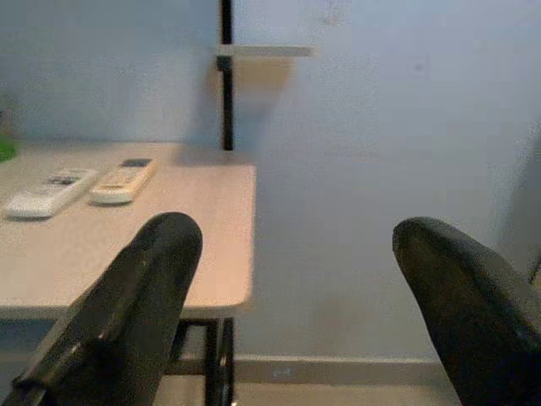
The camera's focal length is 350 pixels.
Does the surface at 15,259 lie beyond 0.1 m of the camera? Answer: yes
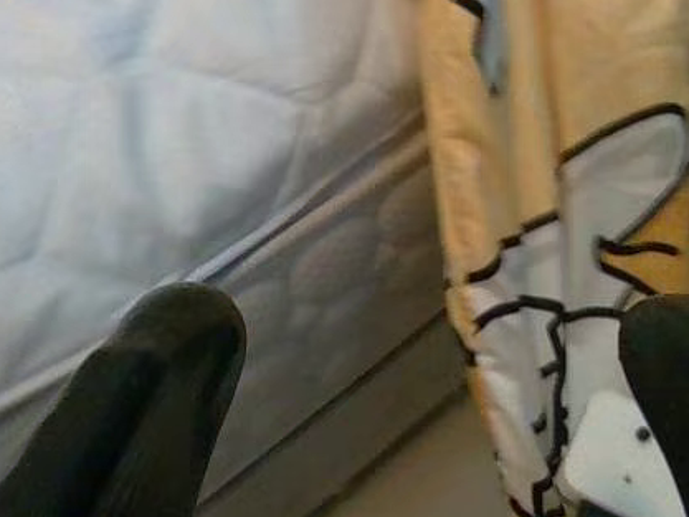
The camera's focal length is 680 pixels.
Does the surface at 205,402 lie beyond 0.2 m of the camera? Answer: no
